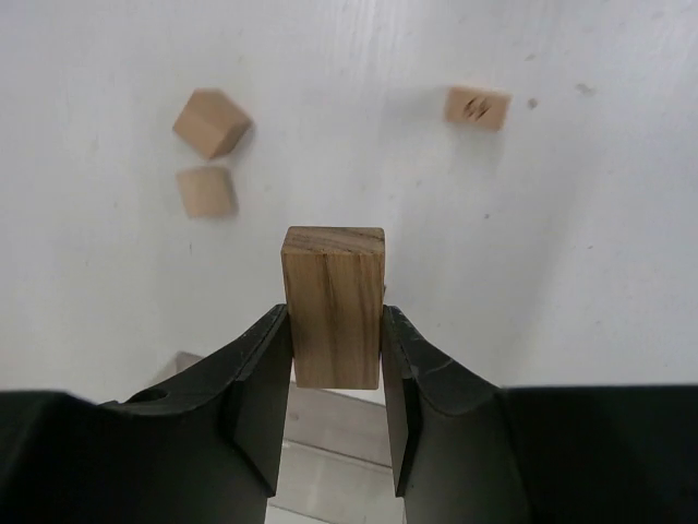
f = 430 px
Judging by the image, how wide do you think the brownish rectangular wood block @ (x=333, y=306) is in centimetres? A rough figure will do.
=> The width of the brownish rectangular wood block @ (x=333, y=306) is 3 cm.
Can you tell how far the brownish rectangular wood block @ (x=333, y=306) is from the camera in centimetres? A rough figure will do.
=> The depth of the brownish rectangular wood block @ (x=333, y=306) is 13 cm.
